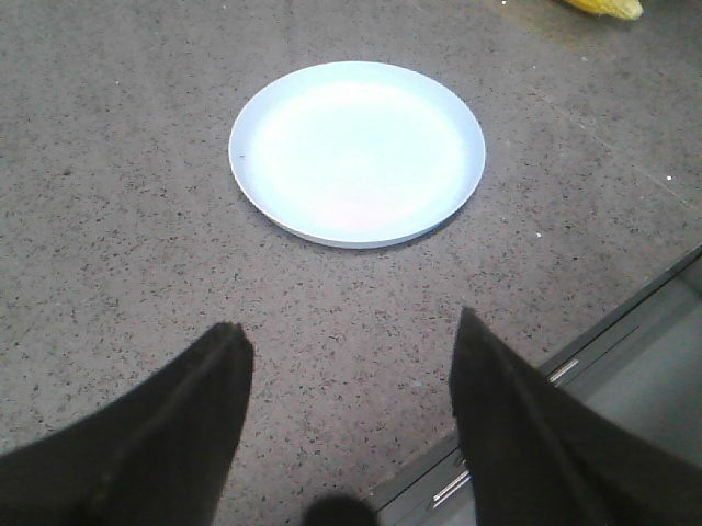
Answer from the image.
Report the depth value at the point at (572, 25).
514 millimetres.
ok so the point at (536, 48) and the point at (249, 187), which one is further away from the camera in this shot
The point at (536, 48).
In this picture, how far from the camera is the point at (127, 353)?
311 millimetres.
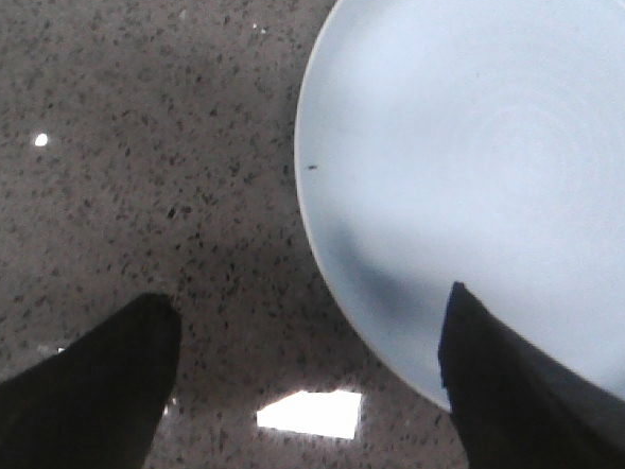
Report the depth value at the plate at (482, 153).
203 millimetres.
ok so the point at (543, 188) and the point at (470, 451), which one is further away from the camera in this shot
The point at (543, 188).
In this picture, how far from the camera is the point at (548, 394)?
79 millimetres.
